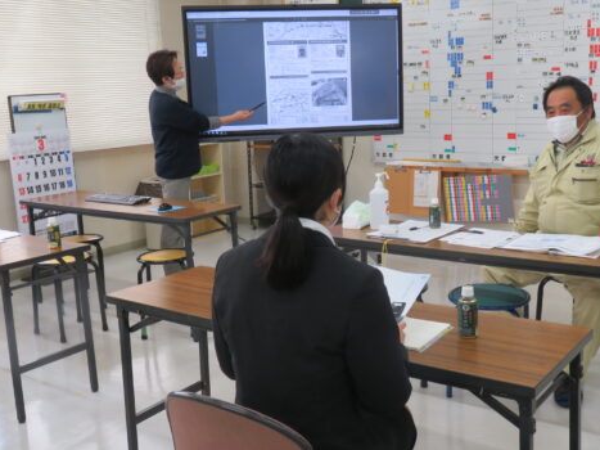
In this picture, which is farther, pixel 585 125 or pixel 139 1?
pixel 139 1

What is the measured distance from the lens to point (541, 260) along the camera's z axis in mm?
2498

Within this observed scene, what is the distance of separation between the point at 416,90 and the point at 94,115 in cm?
254

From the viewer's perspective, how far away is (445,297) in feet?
14.7

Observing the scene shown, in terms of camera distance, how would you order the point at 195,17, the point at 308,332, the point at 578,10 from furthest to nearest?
the point at 578,10 > the point at 195,17 > the point at 308,332

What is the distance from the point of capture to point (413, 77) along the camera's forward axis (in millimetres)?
5779

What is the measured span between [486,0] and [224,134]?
253 cm

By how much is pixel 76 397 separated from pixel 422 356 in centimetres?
203

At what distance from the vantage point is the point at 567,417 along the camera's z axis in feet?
9.17

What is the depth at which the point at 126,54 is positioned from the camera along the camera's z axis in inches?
231

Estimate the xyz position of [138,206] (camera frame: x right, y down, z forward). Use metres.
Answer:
(-0.93, -0.11, 4.18)

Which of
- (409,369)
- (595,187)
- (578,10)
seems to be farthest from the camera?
(578,10)

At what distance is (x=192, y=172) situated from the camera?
442 cm

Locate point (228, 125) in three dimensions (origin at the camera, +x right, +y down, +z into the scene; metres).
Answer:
(-0.39, -0.54, 3.94)

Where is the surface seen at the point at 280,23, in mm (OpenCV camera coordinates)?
(-99, -1049, 3763)

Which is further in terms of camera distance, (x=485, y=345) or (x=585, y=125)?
(x=585, y=125)

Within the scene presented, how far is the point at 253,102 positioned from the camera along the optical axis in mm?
3890

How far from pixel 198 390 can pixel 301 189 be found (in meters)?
1.58

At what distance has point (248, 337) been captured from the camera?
57.4 inches

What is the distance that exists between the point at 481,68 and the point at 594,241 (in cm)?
303

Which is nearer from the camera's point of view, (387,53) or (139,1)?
(387,53)

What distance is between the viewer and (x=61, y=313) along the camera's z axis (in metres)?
4.00

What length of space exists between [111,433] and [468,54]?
3.89 m
